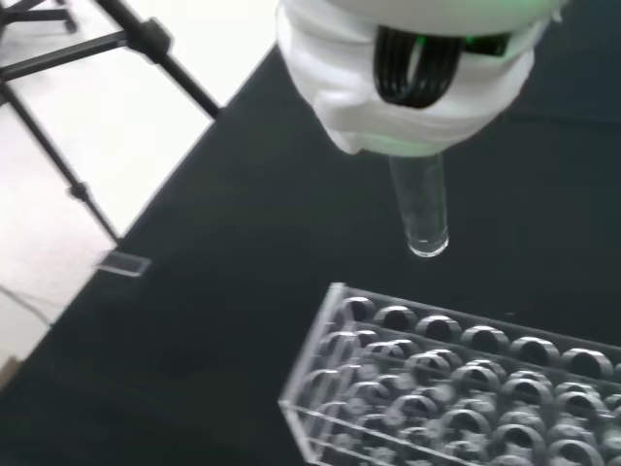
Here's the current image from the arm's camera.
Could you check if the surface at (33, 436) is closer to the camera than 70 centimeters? Yes
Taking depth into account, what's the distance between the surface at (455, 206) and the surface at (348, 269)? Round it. Taking depth into account, the surface at (455, 206) and the surface at (348, 269) are 10 centimeters apart.
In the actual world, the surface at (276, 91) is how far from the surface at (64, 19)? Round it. The distance from the surface at (276, 91) to the surface at (64, 19) is 156 centimeters.
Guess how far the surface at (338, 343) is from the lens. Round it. The image puts the surface at (338, 343) at a depth of 40 centimeters.
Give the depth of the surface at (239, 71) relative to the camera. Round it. The camera sees the surface at (239, 71) at a depth of 161 centimeters.
